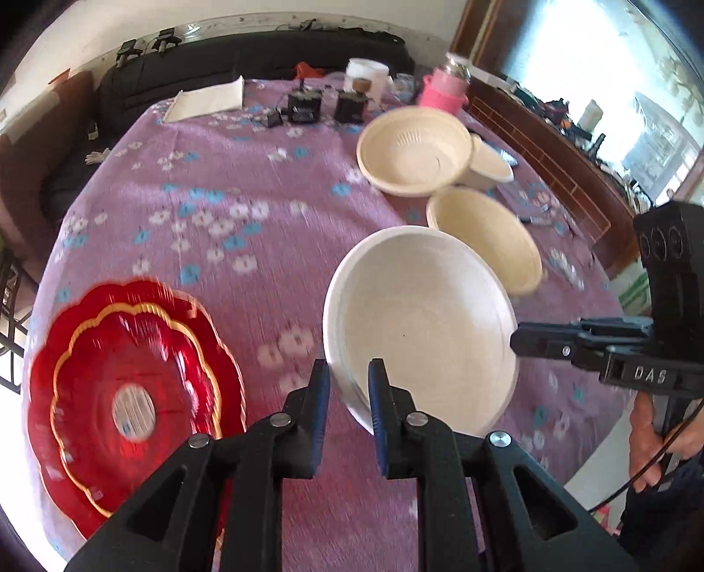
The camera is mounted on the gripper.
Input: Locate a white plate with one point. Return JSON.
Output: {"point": [418, 326]}
